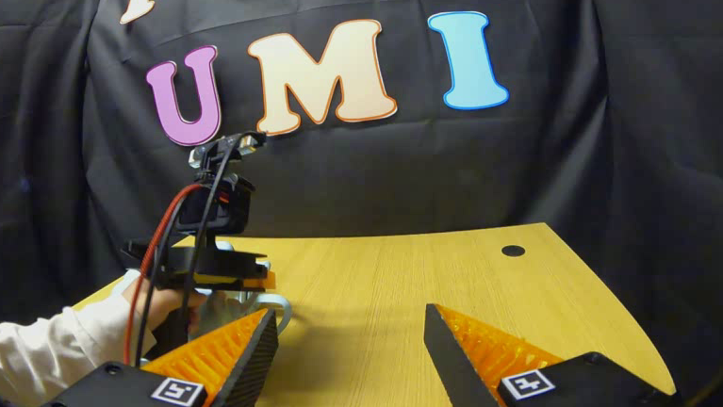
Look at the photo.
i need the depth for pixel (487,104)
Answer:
67.9 cm.
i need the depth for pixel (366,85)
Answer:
70.5 cm.
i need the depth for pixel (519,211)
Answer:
76.2 cm.
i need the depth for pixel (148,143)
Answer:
79.6 cm.
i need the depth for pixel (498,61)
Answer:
64.7 cm.
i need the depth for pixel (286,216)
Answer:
84.0 cm.
